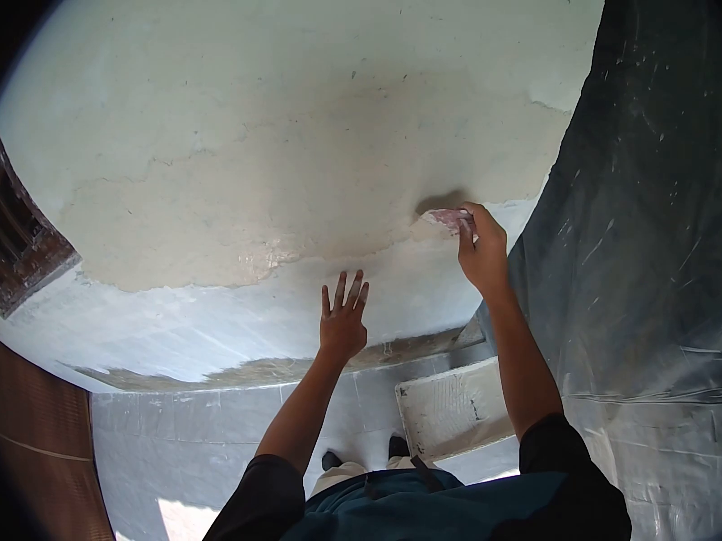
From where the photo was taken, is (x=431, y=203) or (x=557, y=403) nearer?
(x=557, y=403)

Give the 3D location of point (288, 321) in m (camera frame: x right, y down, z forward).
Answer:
(-0.187, 0.129, 0.686)

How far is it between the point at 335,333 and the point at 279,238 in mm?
190

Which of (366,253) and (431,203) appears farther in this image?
(366,253)

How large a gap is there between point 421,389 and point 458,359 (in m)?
0.598

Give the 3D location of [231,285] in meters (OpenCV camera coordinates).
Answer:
(-0.259, 0.028, 0.512)

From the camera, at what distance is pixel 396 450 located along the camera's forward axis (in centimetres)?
108.8

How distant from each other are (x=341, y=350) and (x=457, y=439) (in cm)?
57.4

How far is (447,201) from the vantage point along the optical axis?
413 millimetres

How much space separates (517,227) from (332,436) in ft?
3.987

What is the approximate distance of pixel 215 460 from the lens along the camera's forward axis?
1.104 meters

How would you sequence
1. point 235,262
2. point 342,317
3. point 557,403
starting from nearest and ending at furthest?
point 557,403
point 235,262
point 342,317

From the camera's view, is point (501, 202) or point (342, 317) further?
point (342, 317)

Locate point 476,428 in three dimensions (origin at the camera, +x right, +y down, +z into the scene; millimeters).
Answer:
(361, 509, 726)

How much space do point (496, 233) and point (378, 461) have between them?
1.197 metres

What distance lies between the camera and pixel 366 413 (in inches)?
48.51

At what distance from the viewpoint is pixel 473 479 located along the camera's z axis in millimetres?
992

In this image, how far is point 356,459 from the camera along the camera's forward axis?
107.9 centimetres

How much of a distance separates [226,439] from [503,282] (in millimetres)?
1598

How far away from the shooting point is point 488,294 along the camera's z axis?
1.135ft

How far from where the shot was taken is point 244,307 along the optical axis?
0.591 metres

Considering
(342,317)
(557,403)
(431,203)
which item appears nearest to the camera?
(557,403)

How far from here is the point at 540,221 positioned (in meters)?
0.570
